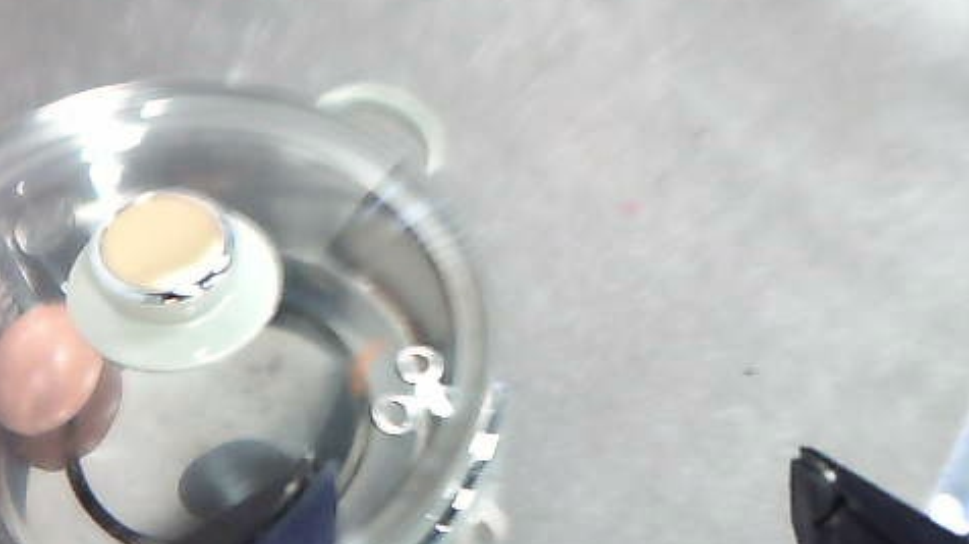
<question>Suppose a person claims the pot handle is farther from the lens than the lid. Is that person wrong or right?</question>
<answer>Right.</answer>
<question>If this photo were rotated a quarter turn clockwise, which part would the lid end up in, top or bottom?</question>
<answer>Top.</answer>
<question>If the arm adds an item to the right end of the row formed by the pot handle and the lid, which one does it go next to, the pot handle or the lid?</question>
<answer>The pot handle.</answer>
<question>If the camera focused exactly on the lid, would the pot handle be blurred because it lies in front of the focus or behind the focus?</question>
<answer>Behind the focus.</answer>
